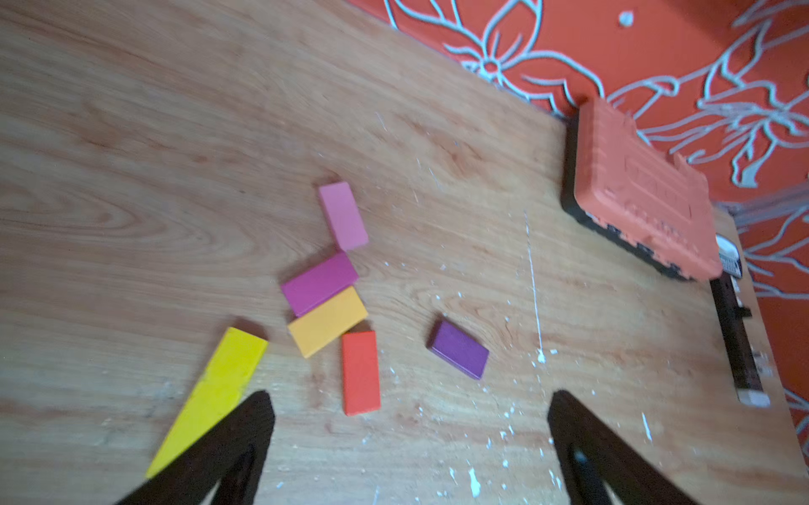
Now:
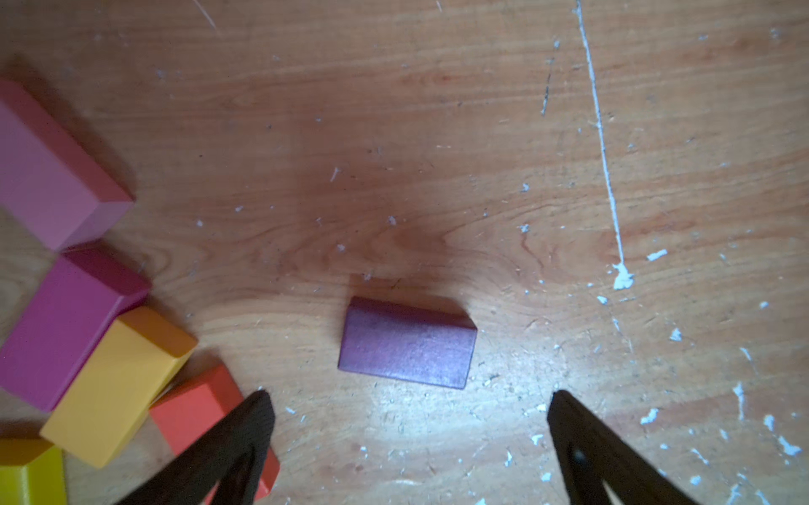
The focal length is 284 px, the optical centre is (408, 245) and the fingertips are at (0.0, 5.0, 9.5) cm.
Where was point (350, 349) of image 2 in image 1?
[439, 340]
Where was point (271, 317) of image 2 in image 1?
[400, 316]
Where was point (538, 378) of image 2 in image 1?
[506, 396]
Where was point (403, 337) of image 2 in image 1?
[461, 343]
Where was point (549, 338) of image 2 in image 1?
[512, 375]
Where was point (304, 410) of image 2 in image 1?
[399, 373]
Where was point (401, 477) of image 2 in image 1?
[435, 436]
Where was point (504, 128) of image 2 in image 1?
[504, 277]
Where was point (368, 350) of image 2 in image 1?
[445, 345]
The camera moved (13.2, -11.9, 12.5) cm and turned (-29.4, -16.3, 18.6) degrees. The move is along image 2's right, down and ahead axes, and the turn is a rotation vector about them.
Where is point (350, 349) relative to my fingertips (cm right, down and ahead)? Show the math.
Match in image 1: (439, 340)
Lens distortion: small
With the camera's turn undone = (439, 340) rotated by (29.4, 16.3, -18.6) degrees = (531, 163)
Shift in y = 163 - 349 = -186 px
Pixels from centre = 163 - 245 = -82 px
Depth = (focal length × move down - pixels from centre × move ahead) / shift = (284 × (-11.9) - (-82) × 12.5) / (-186) = (-3379.6 - (-1025)) / (-186) = -2354.6 / (-186) = 12.7 cm
Right of the camera ≈ -2.6 cm
Down from the camera ≈ 4.4 cm
From the fingertips = (right, down, depth) - fingertips = (-2.6, 4.4, 12.7) - (0.0, 5.0, 9.5) = (-2.6, -0.6, 3.2) cm
Between the fingers? no
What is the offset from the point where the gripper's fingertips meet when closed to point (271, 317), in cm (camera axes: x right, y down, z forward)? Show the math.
Match in image 1: (400, 316)
Lens distortion: small
With the camera's turn undone = (400, 316) rotated by (29.4, 16.3, -18.6) degrees = (483, 153)
Shift in x = 483 - 271 = 212 px
Pixels from centre = 483 - 408 = 75 px
Depth = (focal length × move right - pixels from centre × move ahead) / shift = (284 × 13.2 - 75 × 12.5) / 212 = (3748.8 - 937.5) / 212 = 2811.3 / 212 = 13.3 cm
Right of the camera ≈ -6.4 cm
Down from the camera ≈ 3.2 cm
From the fingertips = (right, down, depth) - fingertips = (-6.4, 3.2, 13.3) - (0.0, 5.0, 9.5) = (-6.4, -1.8, 3.8) cm
Between the fingers? no
